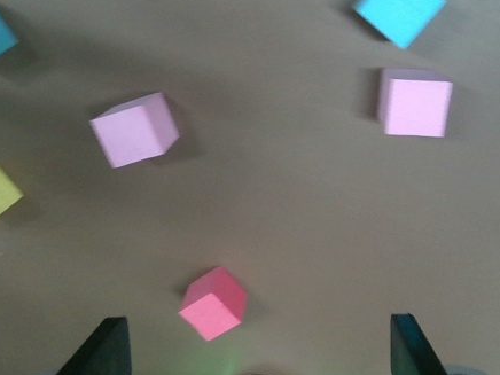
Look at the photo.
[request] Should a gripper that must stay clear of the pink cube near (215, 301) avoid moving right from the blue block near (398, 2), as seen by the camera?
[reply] no
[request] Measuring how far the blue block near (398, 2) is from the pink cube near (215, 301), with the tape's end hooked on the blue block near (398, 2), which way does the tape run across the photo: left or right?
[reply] left
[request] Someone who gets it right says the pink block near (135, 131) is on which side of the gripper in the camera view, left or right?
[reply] left
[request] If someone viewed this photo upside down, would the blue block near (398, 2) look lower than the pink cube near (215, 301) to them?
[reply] yes
